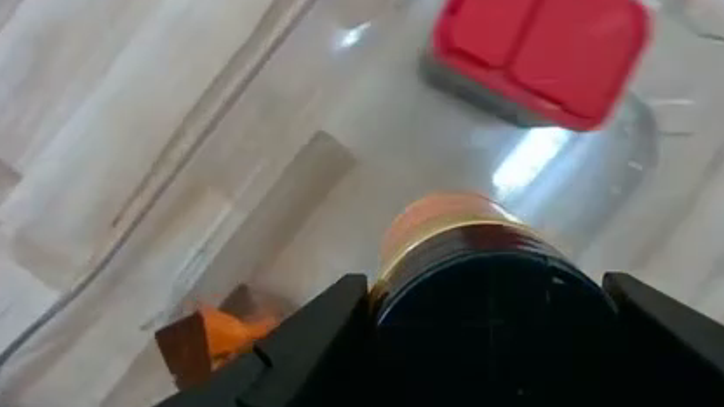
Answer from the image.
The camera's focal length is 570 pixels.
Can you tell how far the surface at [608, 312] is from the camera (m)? Somewhere near 0.082 metres.
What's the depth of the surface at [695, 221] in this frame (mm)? About 264 millimetres.
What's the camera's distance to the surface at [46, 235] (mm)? 277 millimetres or so.
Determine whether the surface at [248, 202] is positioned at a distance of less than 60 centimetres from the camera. Yes
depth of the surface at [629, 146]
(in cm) Depth: 26.0 centimetres.
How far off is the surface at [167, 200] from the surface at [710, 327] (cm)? Around 24.2 centimetres.
